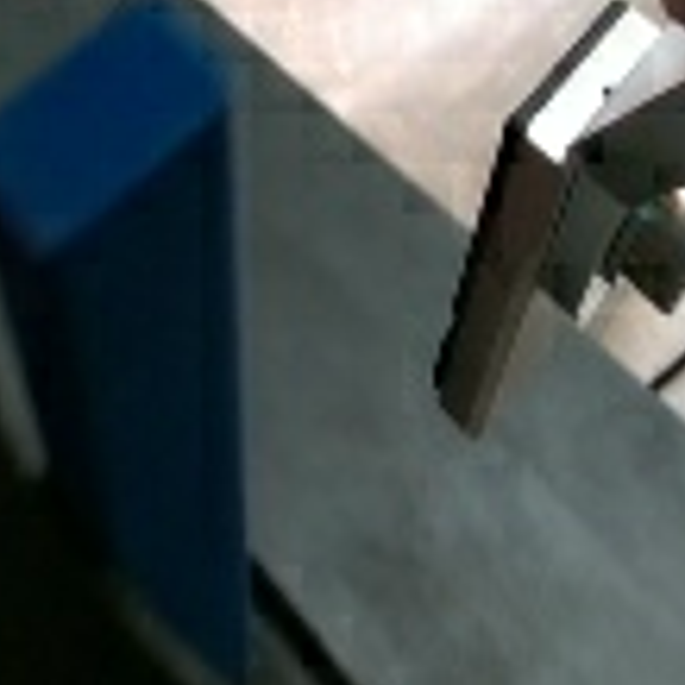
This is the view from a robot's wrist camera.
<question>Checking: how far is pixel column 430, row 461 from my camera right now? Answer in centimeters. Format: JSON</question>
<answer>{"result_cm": 44.2}</answer>
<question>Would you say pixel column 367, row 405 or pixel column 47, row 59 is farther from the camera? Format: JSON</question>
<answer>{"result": "pixel column 47, row 59"}</answer>
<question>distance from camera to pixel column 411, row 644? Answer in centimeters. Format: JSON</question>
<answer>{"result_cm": 39.1}</answer>
